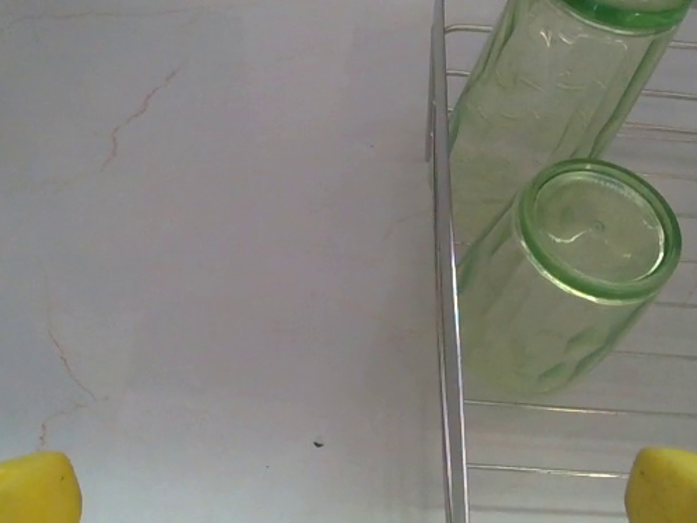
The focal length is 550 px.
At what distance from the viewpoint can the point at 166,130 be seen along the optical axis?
0.355 meters

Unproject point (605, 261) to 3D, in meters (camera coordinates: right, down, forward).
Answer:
(0.093, 0.000, 0.199)

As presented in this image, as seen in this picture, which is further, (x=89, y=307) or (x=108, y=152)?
(x=108, y=152)

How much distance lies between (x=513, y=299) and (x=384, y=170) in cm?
16.0

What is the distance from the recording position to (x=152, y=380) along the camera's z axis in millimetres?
275

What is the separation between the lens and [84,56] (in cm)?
38.2

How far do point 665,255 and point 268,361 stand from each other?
18.7cm

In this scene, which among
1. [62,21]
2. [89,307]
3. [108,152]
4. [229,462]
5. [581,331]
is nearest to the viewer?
[581,331]

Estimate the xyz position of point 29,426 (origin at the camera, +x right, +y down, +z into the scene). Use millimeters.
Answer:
(-154, 79, 258)

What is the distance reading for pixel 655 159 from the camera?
380 mm

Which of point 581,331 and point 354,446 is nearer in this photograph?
point 581,331

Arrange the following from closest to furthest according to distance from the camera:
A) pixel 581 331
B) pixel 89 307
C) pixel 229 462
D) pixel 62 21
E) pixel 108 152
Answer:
1. pixel 581 331
2. pixel 229 462
3. pixel 89 307
4. pixel 108 152
5. pixel 62 21

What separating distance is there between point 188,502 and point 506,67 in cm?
24.3

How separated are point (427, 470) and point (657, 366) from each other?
0.146 meters

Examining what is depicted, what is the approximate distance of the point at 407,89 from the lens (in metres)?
0.393

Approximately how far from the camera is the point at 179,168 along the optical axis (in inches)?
13.43

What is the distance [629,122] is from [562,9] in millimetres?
224

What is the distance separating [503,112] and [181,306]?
191mm

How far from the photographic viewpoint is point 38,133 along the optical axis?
0.345 m

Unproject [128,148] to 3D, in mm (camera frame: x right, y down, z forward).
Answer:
(-139, -71, 346)

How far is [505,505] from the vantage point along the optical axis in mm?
260

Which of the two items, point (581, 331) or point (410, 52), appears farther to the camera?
point (410, 52)

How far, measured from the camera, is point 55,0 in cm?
40.8
